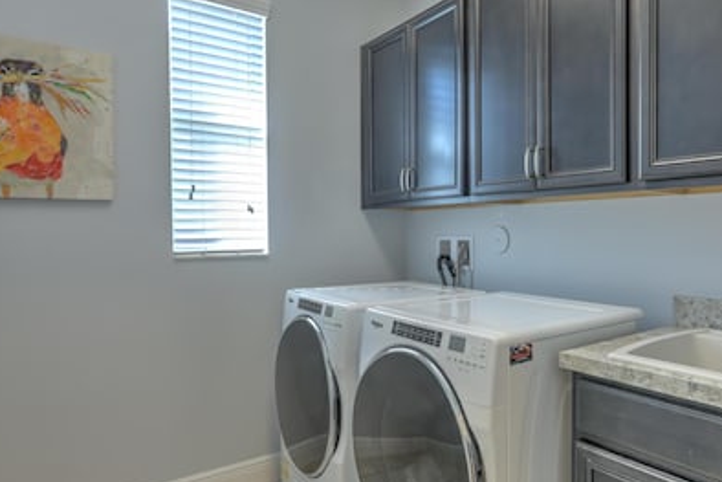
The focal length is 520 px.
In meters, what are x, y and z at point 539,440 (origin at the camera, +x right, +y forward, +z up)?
(0.49, 1.34, -0.54)

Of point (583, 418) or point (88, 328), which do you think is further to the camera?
point (88, 328)

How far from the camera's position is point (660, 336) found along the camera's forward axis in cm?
143

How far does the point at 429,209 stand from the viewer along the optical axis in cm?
283

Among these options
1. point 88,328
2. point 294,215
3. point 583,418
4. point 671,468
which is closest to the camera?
point 671,468

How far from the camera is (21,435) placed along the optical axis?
217cm

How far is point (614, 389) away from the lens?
4.03 ft

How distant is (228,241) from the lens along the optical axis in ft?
8.31

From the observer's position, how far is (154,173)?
2.36 meters

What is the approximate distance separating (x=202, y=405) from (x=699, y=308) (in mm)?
2104

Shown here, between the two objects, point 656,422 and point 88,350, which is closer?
point 656,422

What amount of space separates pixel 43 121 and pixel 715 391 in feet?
7.75

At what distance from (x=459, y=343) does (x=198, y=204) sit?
1.54 meters

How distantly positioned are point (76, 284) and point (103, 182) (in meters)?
0.42

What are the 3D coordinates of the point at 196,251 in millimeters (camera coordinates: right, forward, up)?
(-710, 2457, -49)

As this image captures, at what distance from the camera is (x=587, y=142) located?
155 cm

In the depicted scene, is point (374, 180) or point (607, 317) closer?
point (607, 317)

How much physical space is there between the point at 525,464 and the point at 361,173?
1838mm

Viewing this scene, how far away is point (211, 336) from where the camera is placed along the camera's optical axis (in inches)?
98.3

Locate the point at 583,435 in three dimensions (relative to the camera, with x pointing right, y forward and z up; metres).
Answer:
(0.60, 1.32, -0.53)

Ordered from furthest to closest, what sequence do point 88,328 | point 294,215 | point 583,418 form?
1. point 294,215
2. point 88,328
3. point 583,418

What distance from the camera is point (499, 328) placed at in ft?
4.47

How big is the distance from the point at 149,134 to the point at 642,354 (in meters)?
2.08
